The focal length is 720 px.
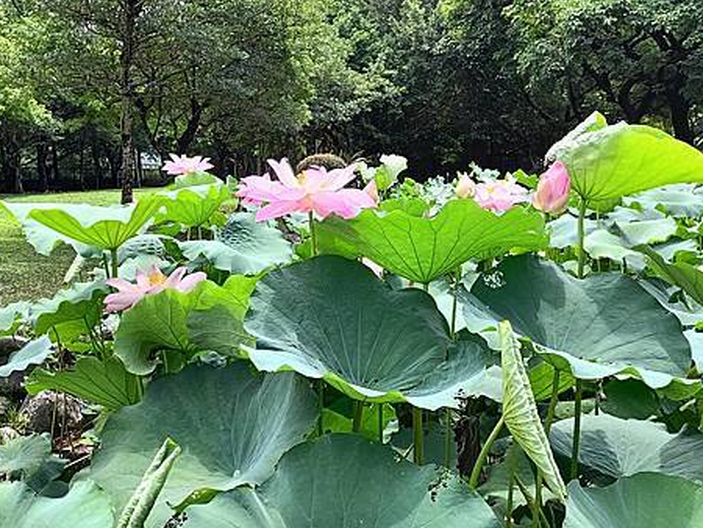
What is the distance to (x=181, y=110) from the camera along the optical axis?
42.1 feet

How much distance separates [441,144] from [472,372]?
748 inches

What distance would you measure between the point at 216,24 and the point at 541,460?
395 inches

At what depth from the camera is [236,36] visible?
10.2 m

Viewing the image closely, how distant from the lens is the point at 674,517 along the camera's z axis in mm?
507

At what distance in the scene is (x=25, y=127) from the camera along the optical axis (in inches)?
794

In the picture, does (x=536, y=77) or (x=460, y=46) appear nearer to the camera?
(x=536, y=77)

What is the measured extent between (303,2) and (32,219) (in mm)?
11227

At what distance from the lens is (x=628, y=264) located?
1.02 m

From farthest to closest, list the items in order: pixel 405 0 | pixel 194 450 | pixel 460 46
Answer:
pixel 405 0 > pixel 460 46 > pixel 194 450

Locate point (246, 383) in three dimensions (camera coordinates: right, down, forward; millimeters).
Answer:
(-89, 100, 603)

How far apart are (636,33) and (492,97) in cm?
528

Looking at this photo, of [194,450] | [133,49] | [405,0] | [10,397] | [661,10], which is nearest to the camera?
[194,450]

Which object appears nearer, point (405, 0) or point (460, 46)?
point (460, 46)

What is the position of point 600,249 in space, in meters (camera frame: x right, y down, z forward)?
(0.31, -0.02, 0.91)

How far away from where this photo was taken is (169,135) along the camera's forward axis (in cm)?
2006

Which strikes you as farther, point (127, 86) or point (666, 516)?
point (127, 86)

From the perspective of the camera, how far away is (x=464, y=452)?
33.3 inches

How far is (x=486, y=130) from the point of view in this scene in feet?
60.6

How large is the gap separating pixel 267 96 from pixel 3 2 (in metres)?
3.93

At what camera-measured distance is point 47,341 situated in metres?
1.04

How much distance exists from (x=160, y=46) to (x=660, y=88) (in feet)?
31.8

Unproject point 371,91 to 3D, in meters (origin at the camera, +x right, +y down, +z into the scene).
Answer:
(0.46, -4.15, 17.27)
